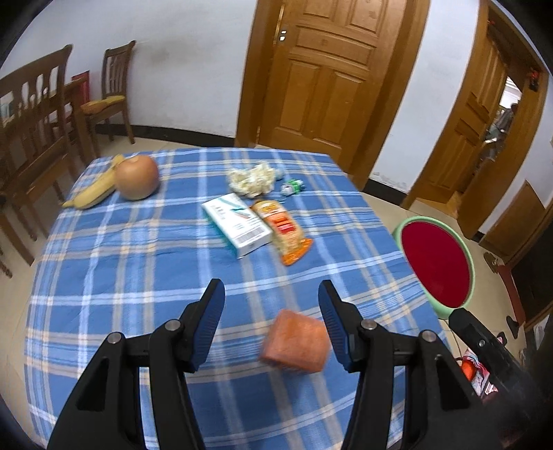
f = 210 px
1. How far into the scene is the surface at (442, 148), counting from the camera in centimeters? Return JSON.
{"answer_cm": 103.2}
2. The surface at (311, 273) farther than the surface at (132, 315) by in centimeters? Return JSON.
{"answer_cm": 7.9}
3. I'd like to know the distance between the surface at (132, 315) and the surface at (317, 85). Use centimeters. Return JSON.
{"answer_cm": 157.3}
4. Am I right that the surface at (422, 163) is closer to the camera than the surface at (180, 204), or not? Return JSON.
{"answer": false}
5. So is the surface at (268, 70) further from the camera than 200 cm, would you say? Return JSON.
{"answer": false}
